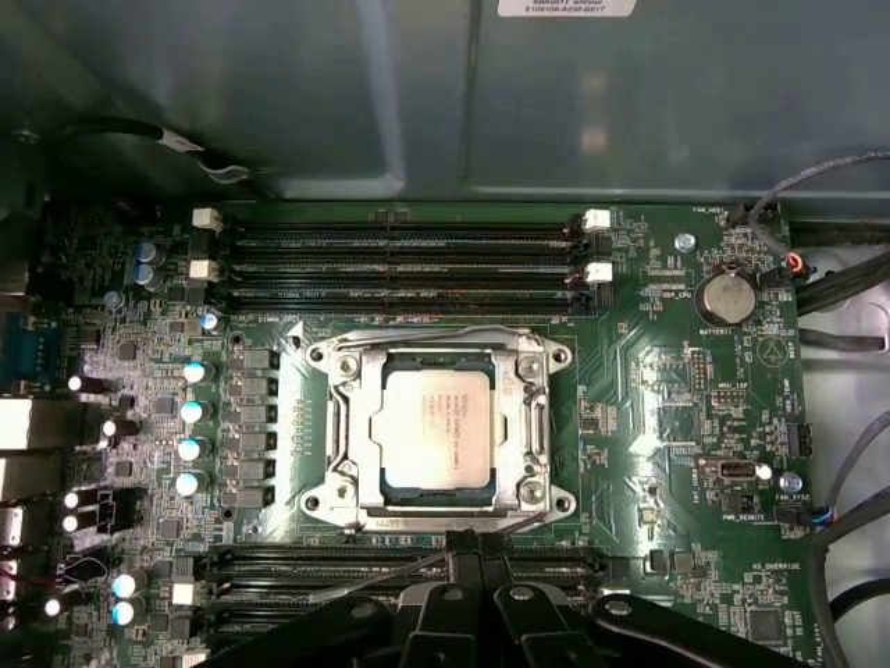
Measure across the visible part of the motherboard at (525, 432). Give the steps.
True size ≈ 27.6 cm
Endpoints: (84, 435), (808, 431)
Size in pixels = √((808 − 84)² + (435 − 431)²) = 724 px
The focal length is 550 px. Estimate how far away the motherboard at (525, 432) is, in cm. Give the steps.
Depth = focal length × true size ÷ size in pixels = 550 × 27.6 ÷ 724 = 21.0 cm
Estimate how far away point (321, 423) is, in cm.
21.0
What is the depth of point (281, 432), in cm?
21.0
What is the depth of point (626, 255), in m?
0.220
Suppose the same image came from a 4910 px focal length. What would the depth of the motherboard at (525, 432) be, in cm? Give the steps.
Depth = focal length × true size ÷ size in pixels = 4910 × 27.6 ÷ 724 = 187.2 cm
